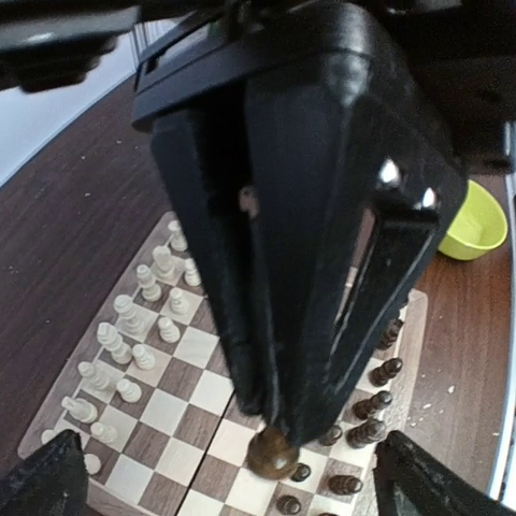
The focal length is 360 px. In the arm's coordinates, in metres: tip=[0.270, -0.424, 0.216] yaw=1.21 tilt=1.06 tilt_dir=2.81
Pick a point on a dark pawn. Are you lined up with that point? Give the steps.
Dark pawn: pixel (388, 370)
Spot straight below the gripper: (242, 481)
Error right in the image ≈ 0.112 m
Error up in the image ≈ 0.072 m
Image right, in the arm's axes = (cos(yaw), sin(yaw)) = (cos(1.21), sin(1.21)) = (0.353, 0.936)
Image up, in the arm's axes = (-sin(yaw), cos(yaw)) = (-0.936, 0.353)
Move = error right · image right + error up · image up = 0.112 · (0.353, 0.936) + 0.072 · (-0.936, 0.353) = (-0.028, 0.130) m
Goal = tip + move = (0.270, -0.424) + (-0.028, 0.130) = (0.242, -0.294) m
Distance to move = √((-0.028)² + 0.130²) = 0.133 m
Lined up (within 0.02 m)? 0.133 ≥ 0.02, so no
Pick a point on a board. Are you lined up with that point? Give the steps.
Board: pixel (173, 461)
Spot straight below the gripper: (242, 481)
Error right in the image ≈ -0.051 m
Error up in the image ≈ 0.014 m
Image right, in the arm's axes = (cos(yaw), sin(yaw)) = (cos(1.21), sin(1.21)) = (0.353, 0.936)
Image up, in the arm's axes = (-sin(yaw), cos(yaw)) = (-0.936, 0.353)
Move = error right · image right + error up · image up = -0.051 · (0.353, 0.936) + 0.014 · (-0.936, 0.353) = (-0.031, -0.043) m
Goal = tip + move = (0.270, -0.424) + (-0.031, -0.043) = (0.239, -0.467) m
Distance to move = √((-0.031)² + (-0.043)²) = 0.053 m
Lined up (within 0.02 m)? 0.053 ≥ 0.02, so no
